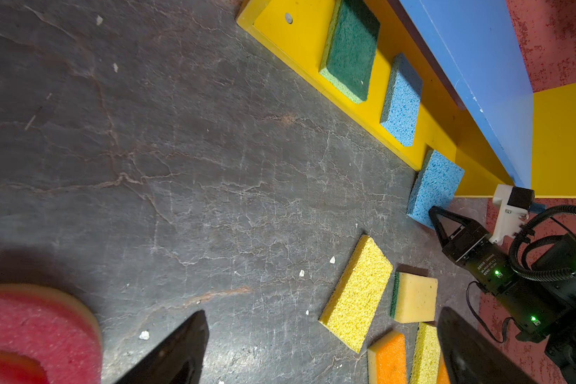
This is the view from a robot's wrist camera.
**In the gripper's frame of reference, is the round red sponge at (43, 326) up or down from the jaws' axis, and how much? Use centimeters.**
The TCP, moving up or down in gripper coordinates to center on the round red sponge at (43, 326), needs to go 2.4cm down.

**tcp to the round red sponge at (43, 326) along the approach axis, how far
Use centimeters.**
That'd be 1.7cm.

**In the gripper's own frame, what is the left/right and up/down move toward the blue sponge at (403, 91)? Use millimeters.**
In gripper coordinates, pointing the fingers straight at the blue sponge at (403, 91) calls for a shift of 132mm to the right and 47mm up.

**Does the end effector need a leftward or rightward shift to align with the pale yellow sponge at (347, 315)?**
Easy: right.

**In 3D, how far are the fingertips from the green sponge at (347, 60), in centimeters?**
I estimate 26.9cm.

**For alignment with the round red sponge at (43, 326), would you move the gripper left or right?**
The round red sponge at (43, 326)? left.

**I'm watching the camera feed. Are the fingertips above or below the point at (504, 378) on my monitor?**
The fingertips appear above the point at (504, 378) in the picture.

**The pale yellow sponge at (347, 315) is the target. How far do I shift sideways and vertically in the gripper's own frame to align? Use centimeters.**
The alignment correction needed for the pale yellow sponge at (347, 315) in gripper coordinates is 3.3cm to the right and 17.6cm down.

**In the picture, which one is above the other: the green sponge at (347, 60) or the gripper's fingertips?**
In the picture, the green sponge at (347, 60) is above the gripper's fingertips.

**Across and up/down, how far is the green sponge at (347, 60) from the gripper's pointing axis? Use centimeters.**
In the end effector's frame, pointing the fingers straight at the green sponge at (347, 60) calls for a shift of 3.3cm to the right and 8.7cm up.

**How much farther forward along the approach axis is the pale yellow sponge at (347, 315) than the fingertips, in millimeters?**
I'd say 134mm.

